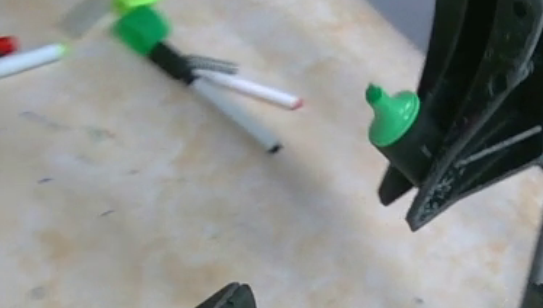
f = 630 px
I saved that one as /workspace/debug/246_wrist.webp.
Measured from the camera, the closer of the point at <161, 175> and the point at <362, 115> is the point at <161, 175>.
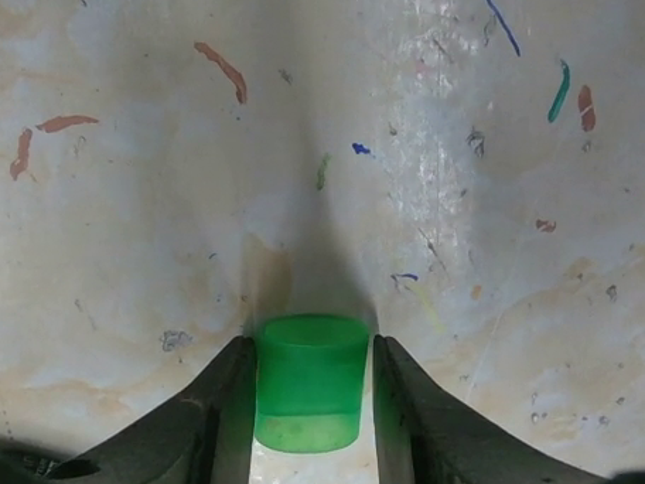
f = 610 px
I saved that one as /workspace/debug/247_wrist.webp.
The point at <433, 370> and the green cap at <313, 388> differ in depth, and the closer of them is the green cap at <313, 388>.
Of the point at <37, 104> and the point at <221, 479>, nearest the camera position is the point at <221, 479>.
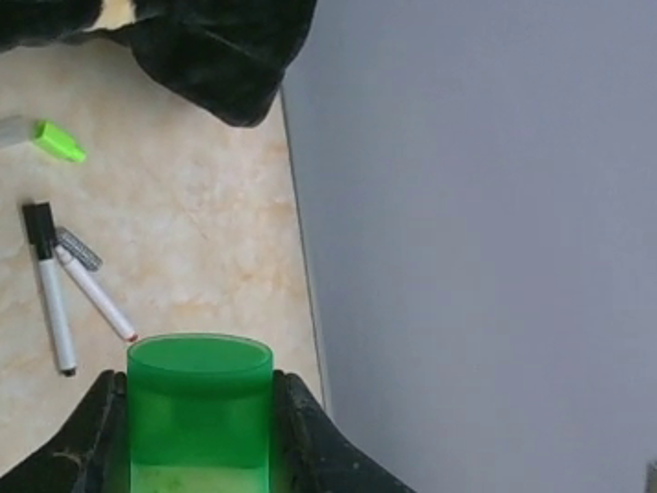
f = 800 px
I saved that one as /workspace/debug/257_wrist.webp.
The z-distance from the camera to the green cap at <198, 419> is 130 mm.
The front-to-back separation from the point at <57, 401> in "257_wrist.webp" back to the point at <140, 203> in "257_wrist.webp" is 77 mm.
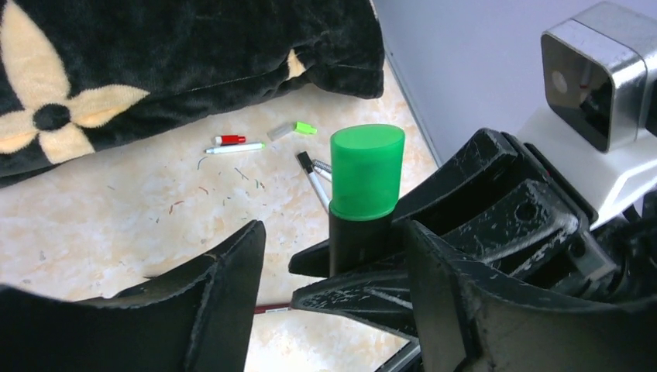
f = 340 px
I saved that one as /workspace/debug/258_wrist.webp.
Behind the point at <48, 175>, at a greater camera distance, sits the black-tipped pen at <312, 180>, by 158 mm.
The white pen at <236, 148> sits 462 mm from the camera.
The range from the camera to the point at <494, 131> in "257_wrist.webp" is 672 mm.
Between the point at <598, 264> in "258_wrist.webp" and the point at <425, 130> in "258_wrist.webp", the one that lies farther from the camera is the point at <425, 130> in "258_wrist.webp".
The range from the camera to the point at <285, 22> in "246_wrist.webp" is 553 mm.
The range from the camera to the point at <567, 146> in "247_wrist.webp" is 139 mm.
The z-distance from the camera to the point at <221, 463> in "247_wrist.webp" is 89 mm.
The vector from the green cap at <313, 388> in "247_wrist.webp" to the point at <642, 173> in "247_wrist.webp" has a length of 91 mm.
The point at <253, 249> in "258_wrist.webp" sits 131 mm from the camera.
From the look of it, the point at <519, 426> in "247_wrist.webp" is 172 mm from the camera.
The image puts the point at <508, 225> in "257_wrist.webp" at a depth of 672 mm.
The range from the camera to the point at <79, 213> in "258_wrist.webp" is 358 mm.
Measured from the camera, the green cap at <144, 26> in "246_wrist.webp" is 441 mm away.
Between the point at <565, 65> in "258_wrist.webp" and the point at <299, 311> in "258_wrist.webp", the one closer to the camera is the point at <565, 65> in "258_wrist.webp".
